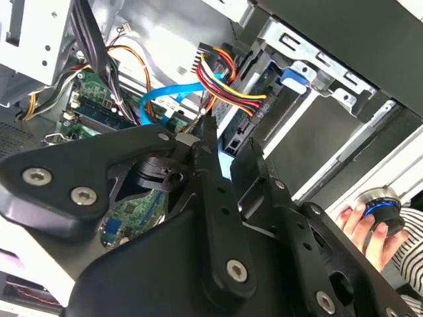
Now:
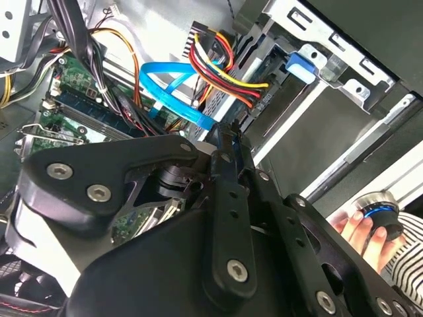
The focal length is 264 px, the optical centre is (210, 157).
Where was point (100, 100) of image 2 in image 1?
[115, 110]
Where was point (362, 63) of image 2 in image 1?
[346, 75]
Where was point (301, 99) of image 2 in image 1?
[295, 107]
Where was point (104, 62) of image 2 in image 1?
[119, 76]
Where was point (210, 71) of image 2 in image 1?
[215, 85]
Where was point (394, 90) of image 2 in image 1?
[376, 97]
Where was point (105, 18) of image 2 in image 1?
[118, 35]
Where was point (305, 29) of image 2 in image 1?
[295, 50]
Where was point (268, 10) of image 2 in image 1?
[262, 35]
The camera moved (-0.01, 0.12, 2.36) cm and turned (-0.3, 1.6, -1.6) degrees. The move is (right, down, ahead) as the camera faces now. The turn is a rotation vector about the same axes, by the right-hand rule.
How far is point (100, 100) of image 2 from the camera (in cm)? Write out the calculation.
Match in image 1: (115, 110)
Lens distortion: small
With the camera's turn undone = (115, 110) rotated by (0.3, -1.6, 1.6) degrees = (108, 105)
Disparity in x = 108 − 100 = 8 px, too small to triangulate
Estimated depth ≈ 29.2 cm
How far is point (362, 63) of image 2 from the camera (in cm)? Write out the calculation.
Match in image 1: (346, 75)
Lens distortion: small
With the camera's turn undone = (346, 75) rotated by (0.3, -1.6, 1.6) degrees = (339, 78)
Disparity in x = 339 − 362 = -23 px
Pixels from centre = 339 − 210 = 129 px
Depth = (focal length × move right − pixels from centre × move ahead) ÷ disparity = (264 × (-0.01) − 129 × 2.36) ÷ (-23) = (-2.64 − 304.44) ÷ (-23) = -307.08 ÷ (-23) = 13.4 cm
